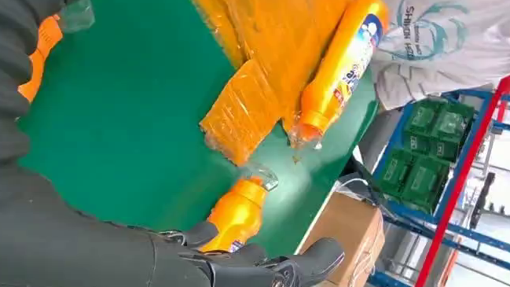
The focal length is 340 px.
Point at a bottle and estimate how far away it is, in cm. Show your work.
Pixel: (339, 64)
Endpoints: (321, 62), (357, 81)
Size in the image = √((357 − 321)² + (81 − 62)²) = 41 px
Real size ≈ 7.2 cm
Depth = focal length × real size / size in the image = 340 × 7.2 / 41 = 59.7 cm
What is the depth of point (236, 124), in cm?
48.7
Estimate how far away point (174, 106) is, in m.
0.41
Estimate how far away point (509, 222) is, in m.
4.82
